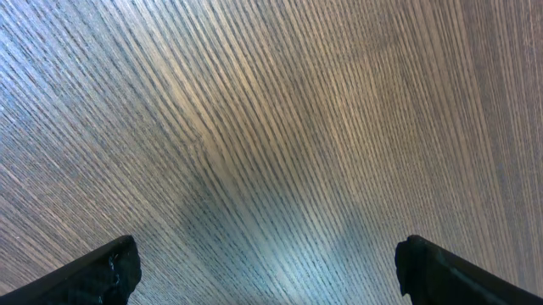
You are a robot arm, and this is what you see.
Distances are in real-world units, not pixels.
* **line length the spot at pixel (66,206) to the spot at pixel (341,166):** 119 mm
* **the spot at pixel (486,263) to the spot at pixel (100,166) depth separation:** 72 mm
* **the spot at pixel (355,32) z-depth:** 115 mm
* **measured distance the spot at pixel (288,70) to the spot at pixel (486,263):** 185 mm
* **the spot at pixel (341,166) camera depth:** 133 mm
* **camera range to the spot at pixel (288,70):** 113 mm
